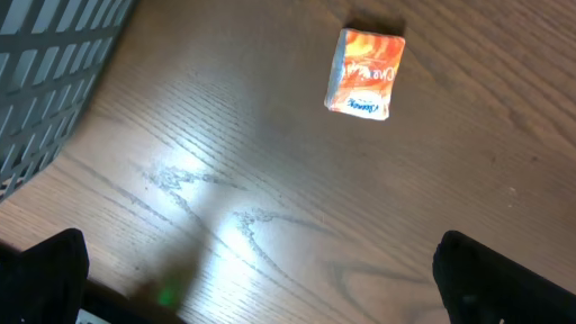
Prompt: In 3D, how far are the fingertips from the red chocolate snack-bar wrapper at pixel [369, 52], in mm?
Response: about 260 mm

